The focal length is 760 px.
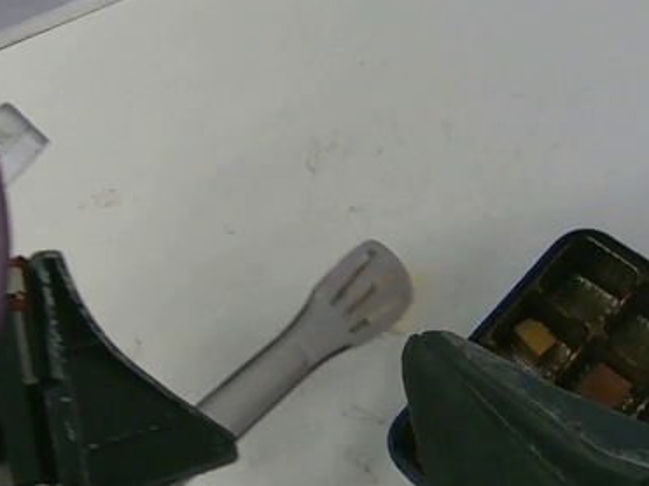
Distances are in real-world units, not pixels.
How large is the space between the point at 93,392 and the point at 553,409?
0.704 feet

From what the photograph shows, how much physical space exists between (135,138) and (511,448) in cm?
57.2

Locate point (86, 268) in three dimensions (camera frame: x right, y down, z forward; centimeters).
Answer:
(-19.3, 2.1, 59.6)

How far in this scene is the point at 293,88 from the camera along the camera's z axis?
0.626 metres

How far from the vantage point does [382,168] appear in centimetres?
58.3

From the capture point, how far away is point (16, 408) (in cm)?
25.7

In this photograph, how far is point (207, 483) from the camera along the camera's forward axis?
0.513m

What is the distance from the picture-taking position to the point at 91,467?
0.270 m

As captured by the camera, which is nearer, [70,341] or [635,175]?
[70,341]

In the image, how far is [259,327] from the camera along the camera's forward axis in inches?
21.69

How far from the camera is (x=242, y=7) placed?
669 millimetres

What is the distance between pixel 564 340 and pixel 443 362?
1.250 ft

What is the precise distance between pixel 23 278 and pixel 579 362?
33.8cm

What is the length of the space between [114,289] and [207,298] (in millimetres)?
79

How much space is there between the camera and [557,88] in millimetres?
585

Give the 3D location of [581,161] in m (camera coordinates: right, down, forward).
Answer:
(0.174, -0.056, 0.559)

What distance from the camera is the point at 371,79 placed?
0.616 meters

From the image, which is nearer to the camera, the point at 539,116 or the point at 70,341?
the point at 70,341

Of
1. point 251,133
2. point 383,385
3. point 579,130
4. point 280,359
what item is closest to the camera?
point 280,359

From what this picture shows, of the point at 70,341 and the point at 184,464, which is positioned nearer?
the point at 70,341

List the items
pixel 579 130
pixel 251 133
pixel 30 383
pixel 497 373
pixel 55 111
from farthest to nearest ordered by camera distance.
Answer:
pixel 55 111
pixel 251 133
pixel 579 130
pixel 30 383
pixel 497 373

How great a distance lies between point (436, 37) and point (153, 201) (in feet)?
0.851

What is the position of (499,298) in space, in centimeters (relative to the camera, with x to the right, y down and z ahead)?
(11.3, 3.7, 53.1)
